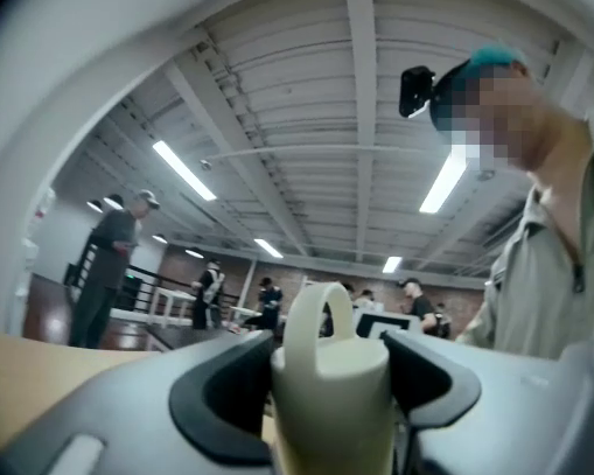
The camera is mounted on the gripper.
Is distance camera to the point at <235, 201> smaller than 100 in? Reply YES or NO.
NO.
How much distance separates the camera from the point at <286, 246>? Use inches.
202.0 in.
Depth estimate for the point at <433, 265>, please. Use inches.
140.1 in.
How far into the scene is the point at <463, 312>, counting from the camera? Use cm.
326.1 cm.
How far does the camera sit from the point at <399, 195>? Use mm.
2262 mm.
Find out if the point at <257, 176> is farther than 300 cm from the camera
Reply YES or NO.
NO.
